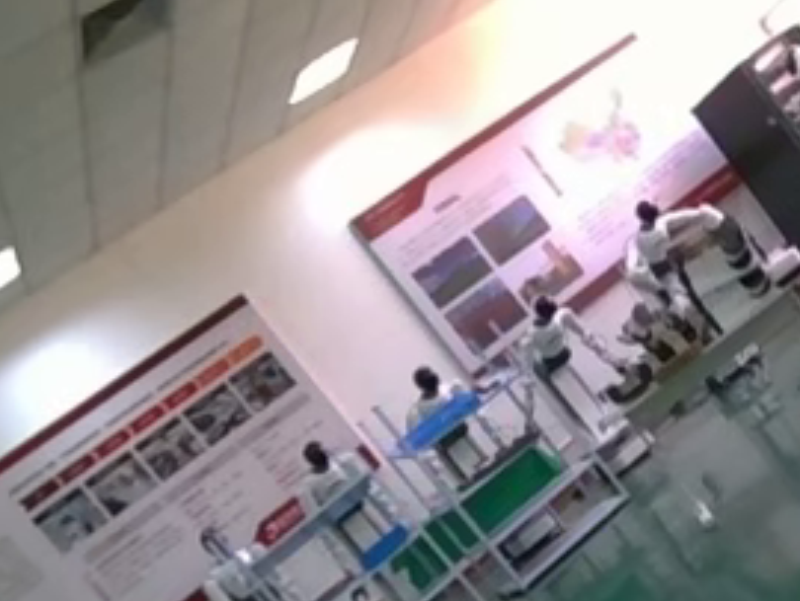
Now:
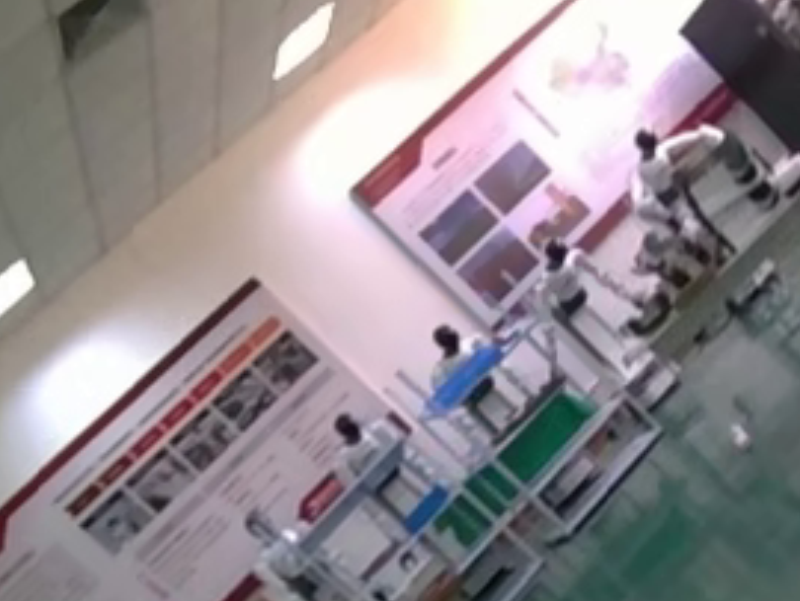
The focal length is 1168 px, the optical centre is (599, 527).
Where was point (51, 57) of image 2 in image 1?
[69, 56]
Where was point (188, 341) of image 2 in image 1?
[167, 349]
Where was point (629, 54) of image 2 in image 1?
[641, 127]
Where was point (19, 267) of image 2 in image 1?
[7, 255]
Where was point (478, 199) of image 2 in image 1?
[475, 247]
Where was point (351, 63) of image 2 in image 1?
[367, 99]
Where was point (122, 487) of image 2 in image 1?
[81, 486]
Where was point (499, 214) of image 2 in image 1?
[493, 264]
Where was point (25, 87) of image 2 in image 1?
[39, 80]
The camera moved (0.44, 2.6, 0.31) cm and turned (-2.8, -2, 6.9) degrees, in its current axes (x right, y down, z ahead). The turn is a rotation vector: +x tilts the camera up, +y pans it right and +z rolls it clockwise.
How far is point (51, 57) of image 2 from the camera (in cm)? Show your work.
Same point in image 1: (69, 56)
Lens distortion: small
Corrected for the turn = (69, 56) rotated by (2.8, 2, -6.9) degrees = (52, 62)
Shift in y = 62 - 57 = 5 px, too small to triangulate
Estimated depth ≈ 560.7 cm
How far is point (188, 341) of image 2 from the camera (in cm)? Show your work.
Same point in image 1: (167, 349)
Lens distortion: small
Corrected for the turn = (167, 349) rotated by (2.8, 2, -6.9) degrees = (188, 344)
Shift in y = 344 - 341 = 3 px, too small to triangulate
Estimated depth ≈ 747.7 cm
